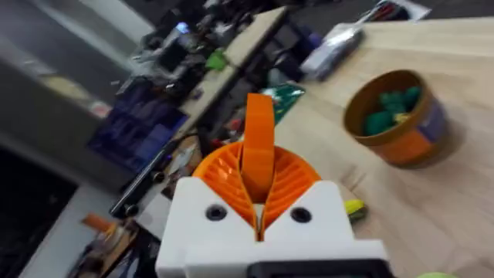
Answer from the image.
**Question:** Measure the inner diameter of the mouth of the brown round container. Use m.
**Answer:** 0.124 m

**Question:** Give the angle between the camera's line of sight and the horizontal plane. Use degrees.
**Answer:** 23°

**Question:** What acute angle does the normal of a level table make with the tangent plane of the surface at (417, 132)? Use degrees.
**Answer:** 8°

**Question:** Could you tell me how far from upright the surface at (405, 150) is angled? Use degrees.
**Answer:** 8°

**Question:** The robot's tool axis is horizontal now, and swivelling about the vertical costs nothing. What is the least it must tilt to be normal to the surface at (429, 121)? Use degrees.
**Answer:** 6°

